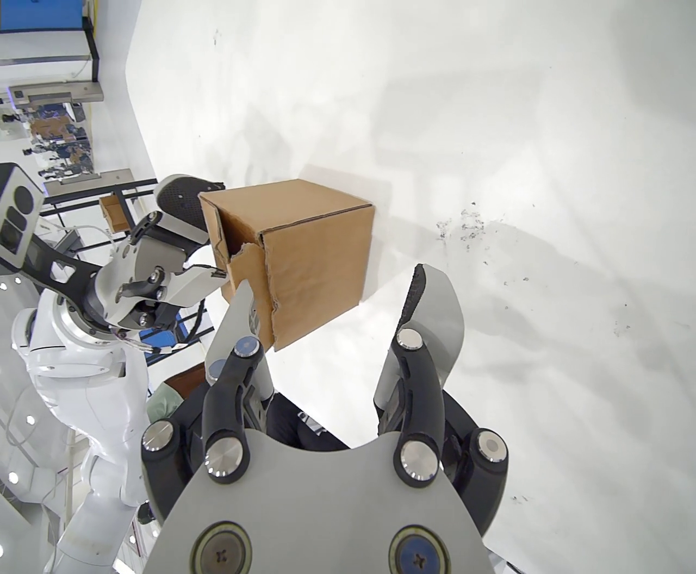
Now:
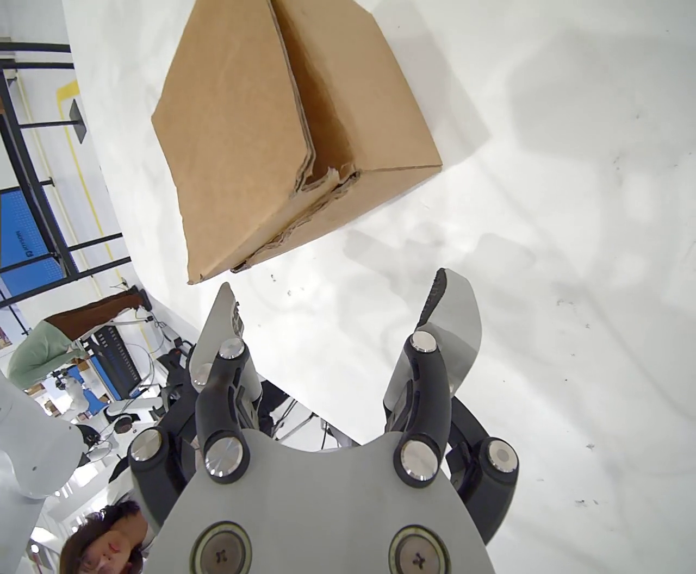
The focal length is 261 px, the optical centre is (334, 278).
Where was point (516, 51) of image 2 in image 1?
[331, 184]
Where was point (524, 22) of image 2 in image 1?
[328, 170]
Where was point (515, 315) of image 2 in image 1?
[393, 330]
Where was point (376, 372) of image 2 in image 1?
[350, 388]
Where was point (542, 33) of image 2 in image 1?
[336, 173]
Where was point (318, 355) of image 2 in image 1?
[319, 380]
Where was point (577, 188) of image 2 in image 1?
[381, 247]
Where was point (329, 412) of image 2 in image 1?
[340, 431]
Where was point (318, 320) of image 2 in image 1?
[310, 352]
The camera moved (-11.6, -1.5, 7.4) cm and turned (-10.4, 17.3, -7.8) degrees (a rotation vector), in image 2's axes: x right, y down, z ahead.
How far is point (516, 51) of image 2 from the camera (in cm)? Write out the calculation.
In image 1: (331, 184)
Lens distortion: too large to triangulate
Depth by eye ≈ 9.1 cm
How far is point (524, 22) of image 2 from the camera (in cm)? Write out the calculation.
In image 1: (328, 170)
Lens distortion: too large to triangulate
Depth by eye ≈ 8.5 cm
